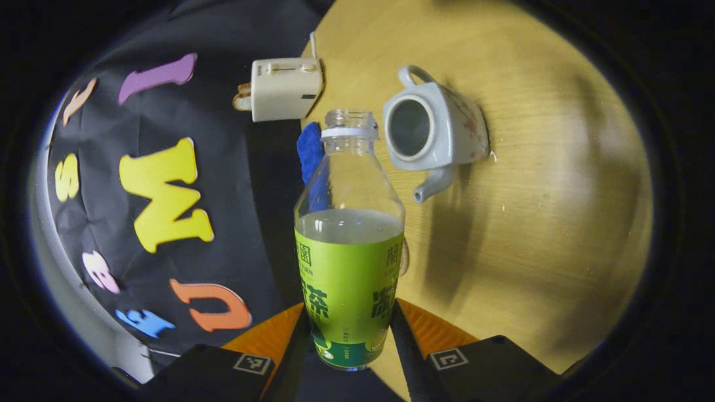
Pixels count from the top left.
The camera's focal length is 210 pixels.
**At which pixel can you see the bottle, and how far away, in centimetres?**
column 349, row 252, 8.8 centimetres

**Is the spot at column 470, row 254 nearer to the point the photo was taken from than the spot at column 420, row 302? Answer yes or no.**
Yes

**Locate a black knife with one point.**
This image doesn't seem to have a black knife in it.

